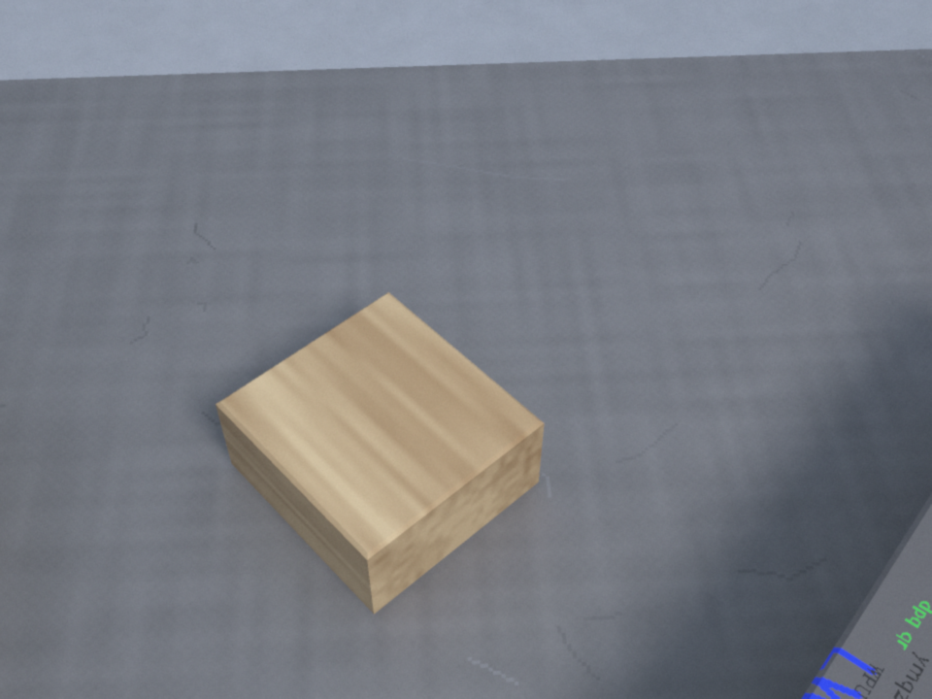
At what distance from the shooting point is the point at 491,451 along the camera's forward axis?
0.640 feet

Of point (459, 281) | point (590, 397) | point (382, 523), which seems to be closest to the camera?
point (382, 523)

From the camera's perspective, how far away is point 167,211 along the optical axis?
262mm

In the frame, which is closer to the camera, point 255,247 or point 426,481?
point 426,481

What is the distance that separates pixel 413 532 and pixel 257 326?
71 mm

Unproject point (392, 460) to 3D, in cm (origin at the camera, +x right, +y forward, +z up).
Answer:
(-1.2, 19.4, -1.9)

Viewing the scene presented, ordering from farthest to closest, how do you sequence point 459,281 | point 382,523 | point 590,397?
point 459,281
point 590,397
point 382,523

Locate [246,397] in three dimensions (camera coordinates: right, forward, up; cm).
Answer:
(-3.9, 20.2, -0.9)

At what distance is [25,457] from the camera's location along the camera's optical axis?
21.8 centimetres

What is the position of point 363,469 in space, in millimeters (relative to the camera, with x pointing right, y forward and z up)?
(-17, 193, -20)

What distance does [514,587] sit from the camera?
0.20 m

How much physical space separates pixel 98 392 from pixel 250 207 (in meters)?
0.06

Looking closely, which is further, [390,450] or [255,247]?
[255,247]

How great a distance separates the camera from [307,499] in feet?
0.62

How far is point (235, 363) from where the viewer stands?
0.23 m

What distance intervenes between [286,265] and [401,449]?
0.07 m

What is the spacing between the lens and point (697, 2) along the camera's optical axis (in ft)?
5.16

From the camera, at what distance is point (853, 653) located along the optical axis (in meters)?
0.15

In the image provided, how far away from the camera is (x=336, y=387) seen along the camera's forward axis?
20.4 centimetres

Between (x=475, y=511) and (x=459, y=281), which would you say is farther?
(x=459, y=281)

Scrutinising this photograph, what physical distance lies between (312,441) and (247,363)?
0.04 metres

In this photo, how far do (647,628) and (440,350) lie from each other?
61mm
